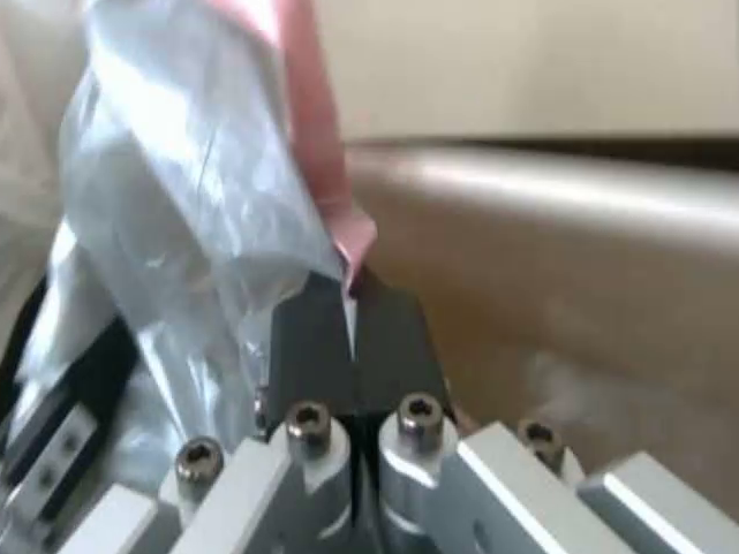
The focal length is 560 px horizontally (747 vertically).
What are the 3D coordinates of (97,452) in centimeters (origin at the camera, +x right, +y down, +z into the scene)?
(-8.3, 4.0, 16.5)

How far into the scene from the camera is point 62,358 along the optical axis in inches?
6.32

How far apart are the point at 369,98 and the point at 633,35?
0.16 m

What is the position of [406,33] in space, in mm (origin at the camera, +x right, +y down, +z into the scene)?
(21, -109, 334)

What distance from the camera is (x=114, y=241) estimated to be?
5.75 inches

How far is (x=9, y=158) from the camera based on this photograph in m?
0.32

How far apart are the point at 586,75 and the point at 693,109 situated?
0.05 meters

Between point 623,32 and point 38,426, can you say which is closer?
point 38,426

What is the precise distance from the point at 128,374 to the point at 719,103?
27.6 cm

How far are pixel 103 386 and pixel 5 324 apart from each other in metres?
0.26

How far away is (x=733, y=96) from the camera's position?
276mm

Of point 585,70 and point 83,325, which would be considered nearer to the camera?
point 83,325

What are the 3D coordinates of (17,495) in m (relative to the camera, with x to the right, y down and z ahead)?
(-0.097, 0.046, 0.147)

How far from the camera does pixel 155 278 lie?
150 millimetres

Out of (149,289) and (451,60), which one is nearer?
(149,289)

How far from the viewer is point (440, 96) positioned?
0.35 m

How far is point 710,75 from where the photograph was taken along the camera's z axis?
273mm

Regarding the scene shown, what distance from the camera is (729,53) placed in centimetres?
26.4

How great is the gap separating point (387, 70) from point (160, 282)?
0.794 ft

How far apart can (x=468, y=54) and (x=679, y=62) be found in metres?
0.10

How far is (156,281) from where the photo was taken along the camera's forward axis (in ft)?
0.49
